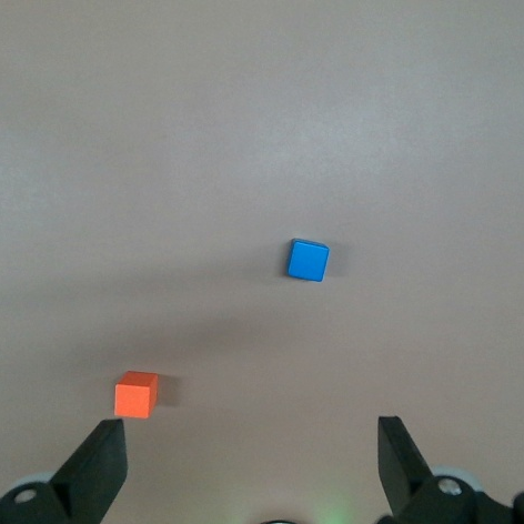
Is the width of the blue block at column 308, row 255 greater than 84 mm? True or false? false
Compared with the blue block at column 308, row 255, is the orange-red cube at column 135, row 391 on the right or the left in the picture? left
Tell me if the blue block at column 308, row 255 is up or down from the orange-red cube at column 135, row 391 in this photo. up
